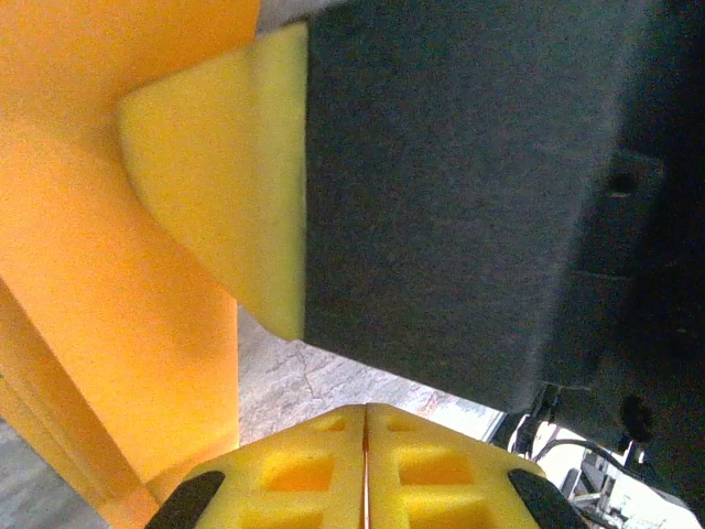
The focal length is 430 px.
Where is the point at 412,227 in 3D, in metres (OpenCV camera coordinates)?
(0.006, -0.004, 0.048)

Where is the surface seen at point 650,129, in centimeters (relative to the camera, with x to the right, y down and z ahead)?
(3.2, -1.5, 4.6)

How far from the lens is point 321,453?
7.0cm

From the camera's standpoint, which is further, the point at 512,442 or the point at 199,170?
the point at 512,442

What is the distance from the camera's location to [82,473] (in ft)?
0.26

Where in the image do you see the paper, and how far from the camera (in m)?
(99, 276), 0.073 m

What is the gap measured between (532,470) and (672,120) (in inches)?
1.95

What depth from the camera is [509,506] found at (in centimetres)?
5.4

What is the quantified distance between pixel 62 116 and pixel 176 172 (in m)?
0.02

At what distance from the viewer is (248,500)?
2.25 inches

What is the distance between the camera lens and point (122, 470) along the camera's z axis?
8.5cm

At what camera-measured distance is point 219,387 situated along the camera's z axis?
9.9cm

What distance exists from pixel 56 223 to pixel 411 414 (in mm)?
69

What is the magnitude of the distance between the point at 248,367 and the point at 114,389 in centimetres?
3.2

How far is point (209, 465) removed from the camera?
6.5cm

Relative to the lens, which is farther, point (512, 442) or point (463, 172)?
point (512, 442)

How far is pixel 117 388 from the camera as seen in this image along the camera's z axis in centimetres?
8.0

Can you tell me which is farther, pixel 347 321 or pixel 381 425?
pixel 381 425
